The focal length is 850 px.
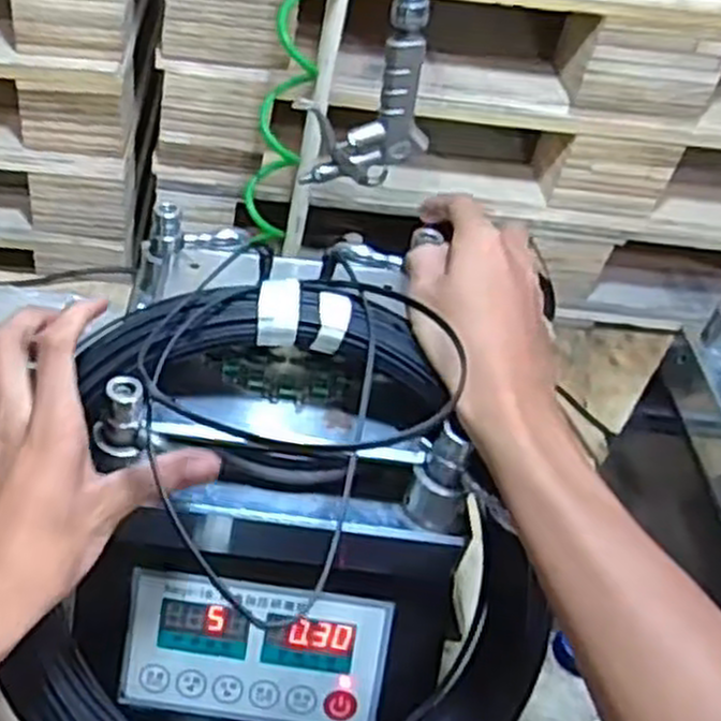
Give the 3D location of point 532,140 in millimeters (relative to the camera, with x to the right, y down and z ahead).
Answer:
(202, -274, 1120)

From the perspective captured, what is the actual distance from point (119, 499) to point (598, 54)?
2.429 feet

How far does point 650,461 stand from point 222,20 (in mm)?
603

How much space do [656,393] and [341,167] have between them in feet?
0.95

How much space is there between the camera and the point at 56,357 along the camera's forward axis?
39.2 cm

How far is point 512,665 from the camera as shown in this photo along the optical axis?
0.47 m

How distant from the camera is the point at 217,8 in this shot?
2.839 ft

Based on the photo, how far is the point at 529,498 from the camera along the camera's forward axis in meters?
0.40

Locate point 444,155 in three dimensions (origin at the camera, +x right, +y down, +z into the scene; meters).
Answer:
(0.095, -0.255, 1.094)

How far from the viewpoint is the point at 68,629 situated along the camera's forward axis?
476mm

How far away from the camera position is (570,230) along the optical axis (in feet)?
3.49

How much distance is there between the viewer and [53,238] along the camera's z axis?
106.0cm

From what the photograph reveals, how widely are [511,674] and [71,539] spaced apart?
0.25 metres

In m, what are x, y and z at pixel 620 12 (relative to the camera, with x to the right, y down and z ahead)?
(0.245, -0.342, 0.902)

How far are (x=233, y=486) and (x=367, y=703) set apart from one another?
0.512ft

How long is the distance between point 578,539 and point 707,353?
31.2cm

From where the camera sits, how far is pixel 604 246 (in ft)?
3.56

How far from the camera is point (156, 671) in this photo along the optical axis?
49.0cm
